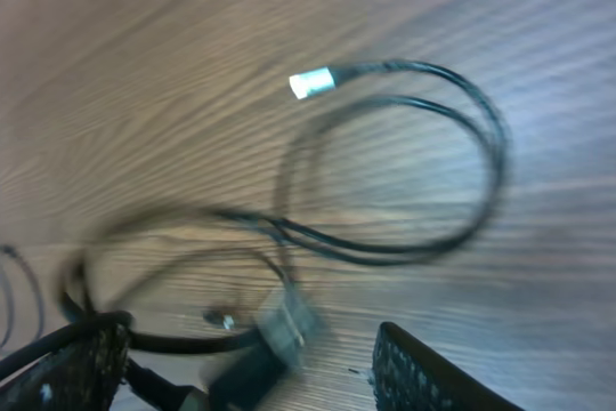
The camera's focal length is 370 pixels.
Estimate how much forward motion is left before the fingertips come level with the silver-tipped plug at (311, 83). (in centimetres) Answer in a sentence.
The gripper's remaining advance to be level with the silver-tipped plug at (311, 83) is 20.8 cm.

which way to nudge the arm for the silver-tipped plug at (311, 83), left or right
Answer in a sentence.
The side of the gripper that the silver-tipped plug at (311, 83) is on is the right.

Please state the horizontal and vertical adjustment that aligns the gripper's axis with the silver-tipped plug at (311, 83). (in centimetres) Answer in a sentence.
The alignment correction needed for the silver-tipped plug at (311, 83) in the gripper's frame is 4.0 cm right and 3.9 cm up.

